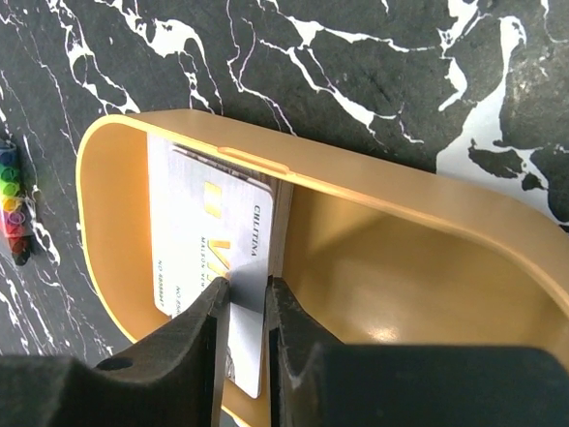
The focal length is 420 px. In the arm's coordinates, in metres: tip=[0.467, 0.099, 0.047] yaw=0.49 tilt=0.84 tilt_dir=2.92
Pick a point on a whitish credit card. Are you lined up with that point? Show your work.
Whitish credit card: pixel (212, 208)
Going straight down, the gripper lands at: (246, 286)
Error right in the picture ≈ -0.014 m
Error up in the picture ≈ 0.028 m
Picture right, in the arm's axes = (cos(yaw), sin(yaw)) = (cos(0.49), sin(0.49)) = (0.882, 0.471)
Picture up, in the arm's axes = (-sin(yaw), cos(yaw)) = (-0.471, 0.882)
Move = error right · picture right + error up · picture up = -0.014 · (0.882, 0.471) + 0.028 · (-0.471, 0.882) = (-0.026, 0.018) m
New position = tip + move = (0.467, 0.099) + (-0.026, 0.018) = (0.441, 0.117) m
Length of the move = √((-0.026)² + 0.018²) = 0.032 m
Lined up (within 0.02 m)? 0.032 ≥ 0.02, so no
